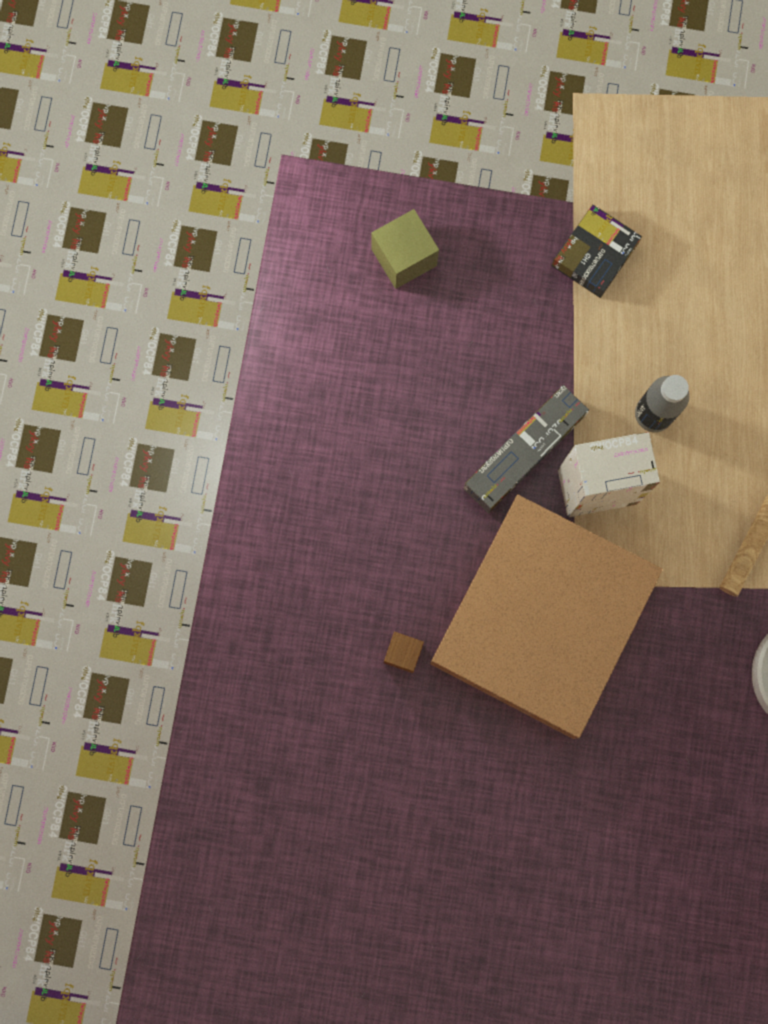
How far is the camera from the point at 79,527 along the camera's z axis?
2.614 metres

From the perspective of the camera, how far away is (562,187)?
272.3cm

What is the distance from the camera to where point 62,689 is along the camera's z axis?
2.569 meters

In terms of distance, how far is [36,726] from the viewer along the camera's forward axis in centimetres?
255.8

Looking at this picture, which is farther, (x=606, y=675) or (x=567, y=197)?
(x=567, y=197)

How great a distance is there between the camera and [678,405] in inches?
70.25

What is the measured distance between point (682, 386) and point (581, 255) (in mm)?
244

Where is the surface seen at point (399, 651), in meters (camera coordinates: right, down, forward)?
(0.019, 0.168, 1.806)

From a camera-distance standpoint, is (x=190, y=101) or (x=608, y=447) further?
(x=190, y=101)

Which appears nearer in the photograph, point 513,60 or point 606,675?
point 606,675

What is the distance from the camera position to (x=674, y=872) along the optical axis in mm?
1805

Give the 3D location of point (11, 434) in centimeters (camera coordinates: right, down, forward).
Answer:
(-65.4, -13.6, 264.0)

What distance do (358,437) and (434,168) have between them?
1.000 meters

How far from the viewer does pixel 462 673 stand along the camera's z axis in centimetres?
178.2

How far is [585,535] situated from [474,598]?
0.507 ft

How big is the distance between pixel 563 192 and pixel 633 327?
87.8 centimetres

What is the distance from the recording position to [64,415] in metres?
2.646
